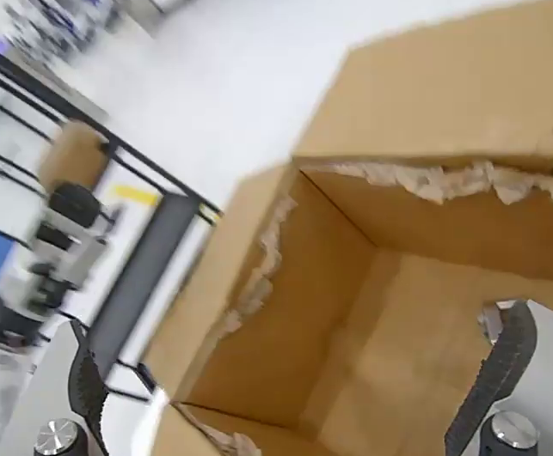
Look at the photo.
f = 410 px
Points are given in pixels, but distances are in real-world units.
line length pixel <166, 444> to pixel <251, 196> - 9 in
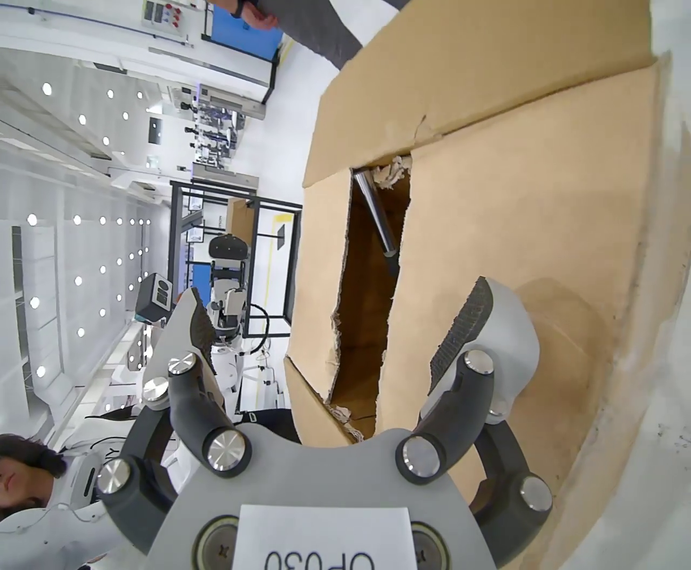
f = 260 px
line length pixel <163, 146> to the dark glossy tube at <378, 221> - 251 in
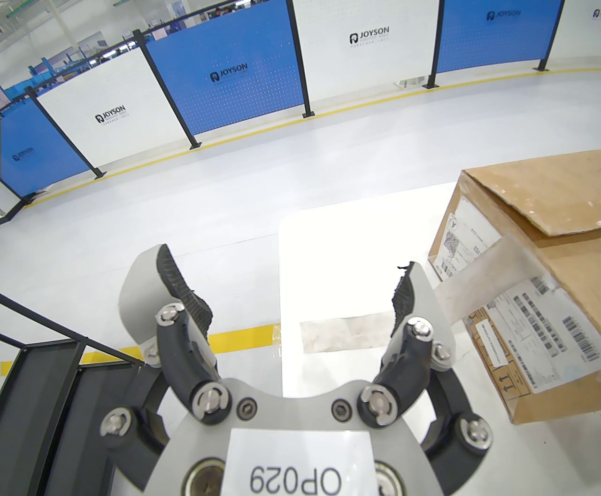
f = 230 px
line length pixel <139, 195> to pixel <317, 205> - 72 in
